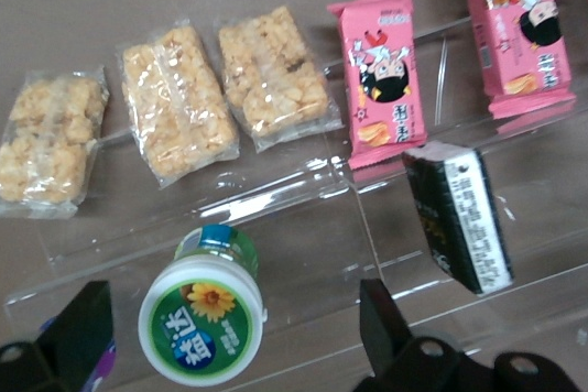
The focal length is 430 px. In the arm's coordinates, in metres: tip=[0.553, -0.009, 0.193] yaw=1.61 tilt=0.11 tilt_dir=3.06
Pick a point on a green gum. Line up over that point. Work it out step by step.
Green gum: at (199, 321)
Where the gripper would land: (252, 197)
Offset right in the image ≈ -0.019 m
Offset up in the image ≈ -0.027 m
Image right, in the arm's axes = (cos(yaw), sin(yaw)) = (cos(1.61), sin(1.61)) = (-0.039, 0.999)
Image up, in the arm's axes = (-sin(yaw), cos(yaw)) = (-0.999, -0.039)
Move = offset right × image right + offset up × image up = -0.019 × (-0.039, 0.999) + (-0.027) × (-0.999, -0.039) = (0.028, -0.018) m
New position = tip + move = (0.553, -0.009) + (0.028, -0.018) = (0.581, -0.027) m
Length of the move = √(0.028² + (-0.018)²) = 0.033 m
Lined up already (within 0.02 m)? 0.033 ≥ 0.02, so no
